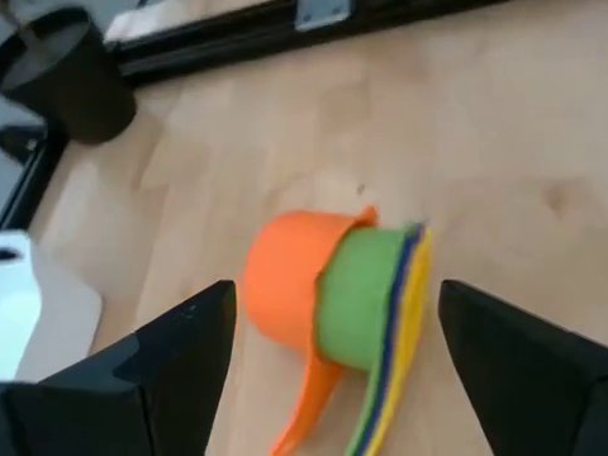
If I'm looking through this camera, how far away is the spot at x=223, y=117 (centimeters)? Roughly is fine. around 41 cm
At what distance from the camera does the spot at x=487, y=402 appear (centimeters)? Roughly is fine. around 8 cm
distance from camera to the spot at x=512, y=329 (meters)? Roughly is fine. around 0.07 m
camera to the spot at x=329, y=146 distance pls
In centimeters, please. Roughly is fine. around 34 cm
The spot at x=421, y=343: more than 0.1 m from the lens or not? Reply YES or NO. YES
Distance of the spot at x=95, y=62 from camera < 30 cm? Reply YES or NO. NO
